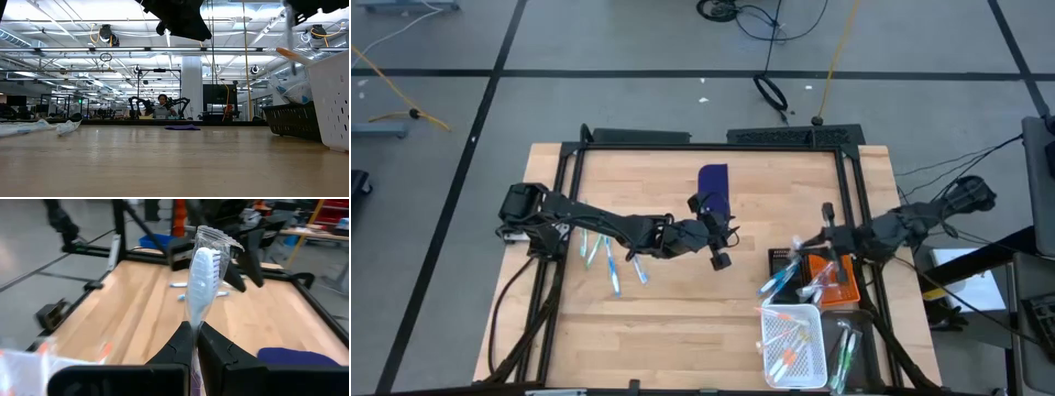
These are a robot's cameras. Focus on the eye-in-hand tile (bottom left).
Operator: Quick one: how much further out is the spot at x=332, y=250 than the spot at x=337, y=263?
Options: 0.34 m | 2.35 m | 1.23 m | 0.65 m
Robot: 0.65 m
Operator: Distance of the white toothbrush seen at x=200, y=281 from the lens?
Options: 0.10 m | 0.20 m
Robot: 0.10 m
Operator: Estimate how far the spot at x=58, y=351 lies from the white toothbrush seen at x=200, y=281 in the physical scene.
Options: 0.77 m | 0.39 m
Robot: 0.39 m
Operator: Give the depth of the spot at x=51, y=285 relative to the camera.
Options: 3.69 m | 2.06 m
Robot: 2.06 m
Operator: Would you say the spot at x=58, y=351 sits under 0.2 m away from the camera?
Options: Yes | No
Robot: No
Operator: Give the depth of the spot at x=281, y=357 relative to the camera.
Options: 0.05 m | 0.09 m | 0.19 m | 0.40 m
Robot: 0.40 m
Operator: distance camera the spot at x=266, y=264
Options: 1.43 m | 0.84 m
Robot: 0.84 m
